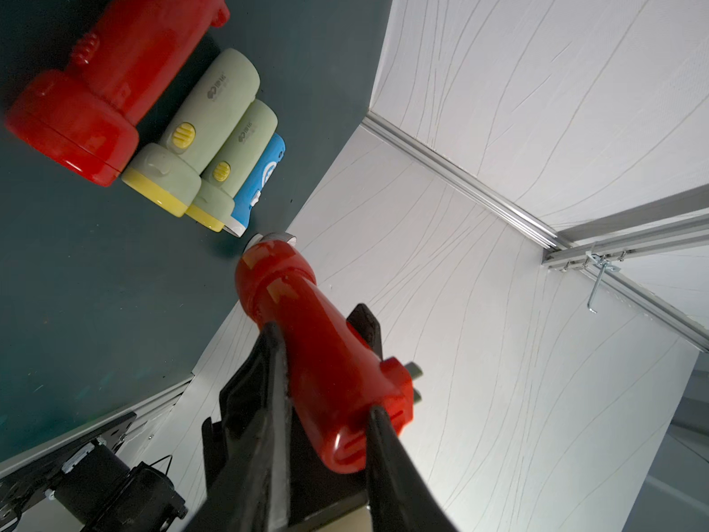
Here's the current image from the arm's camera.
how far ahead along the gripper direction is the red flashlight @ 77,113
8.2 cm
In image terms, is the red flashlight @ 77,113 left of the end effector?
yes
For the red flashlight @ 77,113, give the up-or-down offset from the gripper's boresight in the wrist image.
8.0 cm up
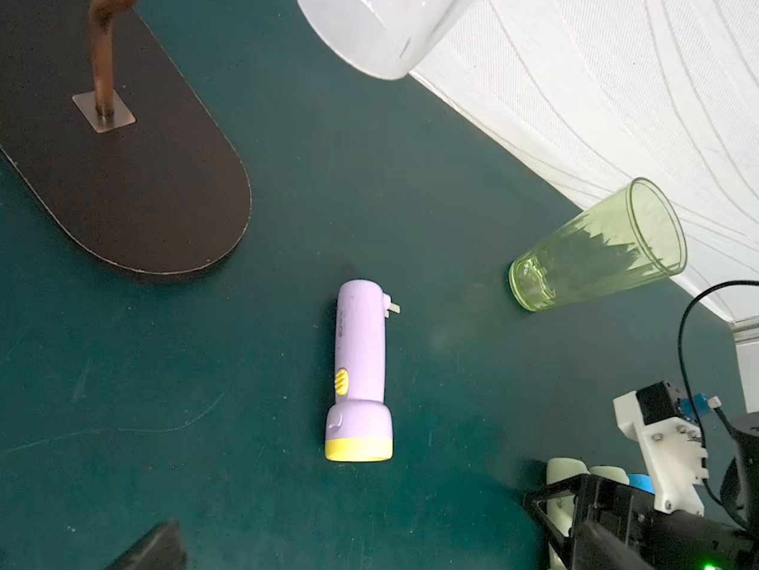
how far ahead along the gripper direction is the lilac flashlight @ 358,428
13.8 cm
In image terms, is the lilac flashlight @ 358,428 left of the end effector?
yes
